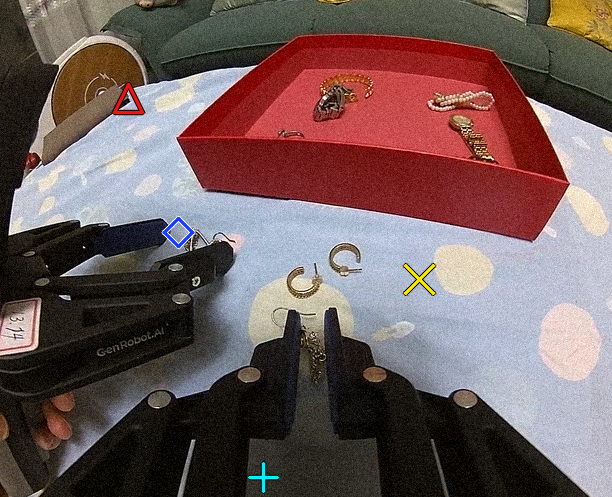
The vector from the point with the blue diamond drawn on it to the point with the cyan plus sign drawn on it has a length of 0.163 m.
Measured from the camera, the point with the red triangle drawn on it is 0.418 m away.
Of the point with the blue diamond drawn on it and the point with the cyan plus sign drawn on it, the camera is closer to the point with the cyan plus sign drawn on it.
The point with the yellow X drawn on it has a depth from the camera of 0.144 m.
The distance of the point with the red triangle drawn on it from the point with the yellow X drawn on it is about 0.553 m.
